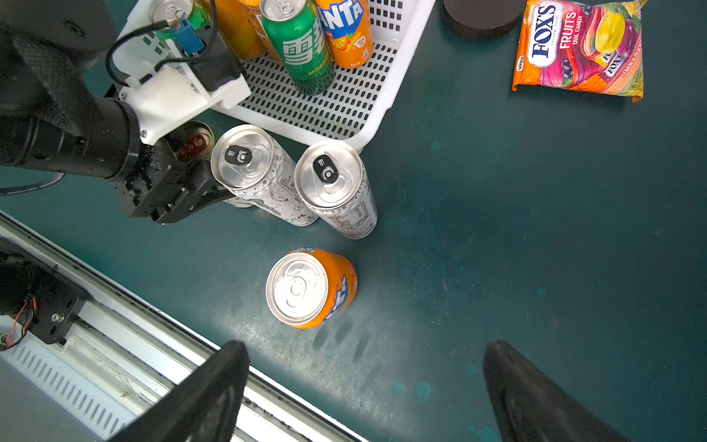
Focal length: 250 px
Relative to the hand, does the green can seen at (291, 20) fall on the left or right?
left
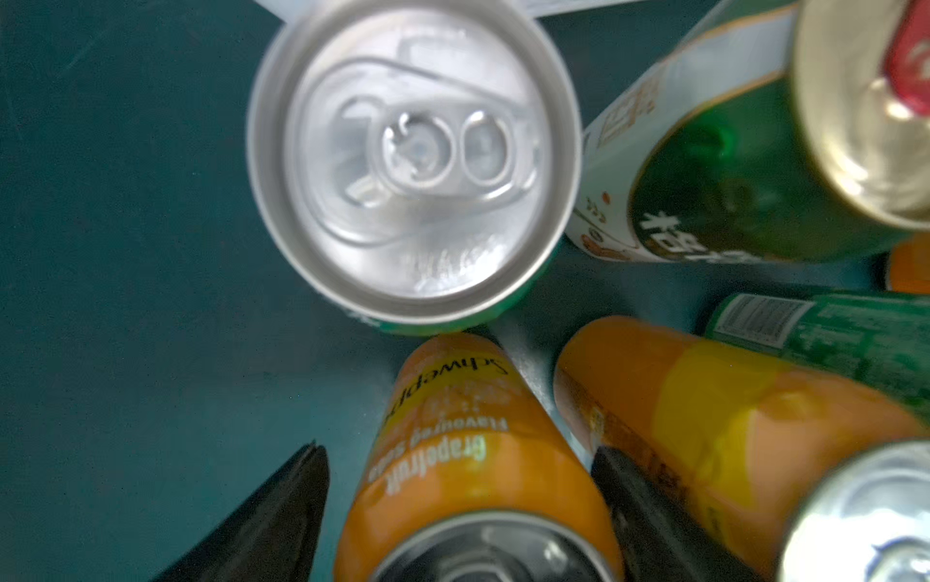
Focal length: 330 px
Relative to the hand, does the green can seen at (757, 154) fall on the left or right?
right
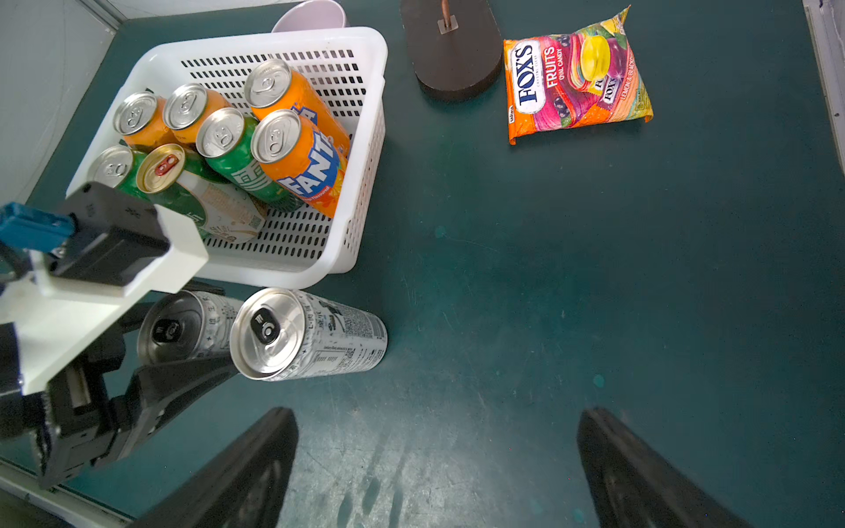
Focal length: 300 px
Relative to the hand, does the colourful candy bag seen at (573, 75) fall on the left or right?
right
